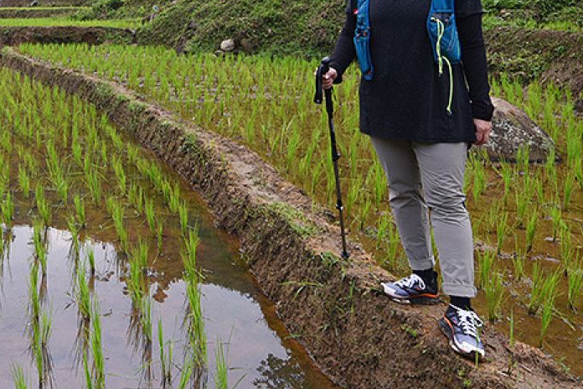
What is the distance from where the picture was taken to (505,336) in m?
1.81

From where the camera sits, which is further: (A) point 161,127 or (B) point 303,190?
(A) point 161,127

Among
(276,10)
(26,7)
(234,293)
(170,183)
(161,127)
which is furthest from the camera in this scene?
(26,7)

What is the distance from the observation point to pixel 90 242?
2.88 metres

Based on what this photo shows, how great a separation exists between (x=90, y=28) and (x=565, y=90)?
9.79m

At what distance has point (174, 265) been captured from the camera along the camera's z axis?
2683 millimetres

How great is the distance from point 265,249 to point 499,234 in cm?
98

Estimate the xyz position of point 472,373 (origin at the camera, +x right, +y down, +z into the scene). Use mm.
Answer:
(455, 448, 1567)

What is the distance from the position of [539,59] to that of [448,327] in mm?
5018

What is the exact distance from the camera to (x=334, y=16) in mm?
8734

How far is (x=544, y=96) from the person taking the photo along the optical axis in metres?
5.29

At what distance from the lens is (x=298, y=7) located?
944 cm

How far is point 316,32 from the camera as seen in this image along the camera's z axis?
8815mm

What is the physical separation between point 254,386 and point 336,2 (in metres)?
7.91

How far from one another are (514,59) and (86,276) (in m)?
5.08

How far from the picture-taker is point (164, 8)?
1261cm

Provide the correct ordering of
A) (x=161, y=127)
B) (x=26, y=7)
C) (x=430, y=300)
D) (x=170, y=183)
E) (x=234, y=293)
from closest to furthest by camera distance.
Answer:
(x=430, y=300) < (x=234, y=293) < (x=170, y=183) < (x=161, y=127) < (x=26, y=7)

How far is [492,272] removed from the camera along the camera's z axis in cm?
228

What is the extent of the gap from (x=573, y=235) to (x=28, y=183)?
2980mm

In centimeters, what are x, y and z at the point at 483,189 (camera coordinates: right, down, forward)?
(99, -3, 314)

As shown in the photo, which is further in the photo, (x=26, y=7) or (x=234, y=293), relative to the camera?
(x=26, y=7)

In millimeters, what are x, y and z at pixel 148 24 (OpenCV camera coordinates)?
(-2856, -3387, 11632)

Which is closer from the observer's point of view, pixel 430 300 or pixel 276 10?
pixel 430 300
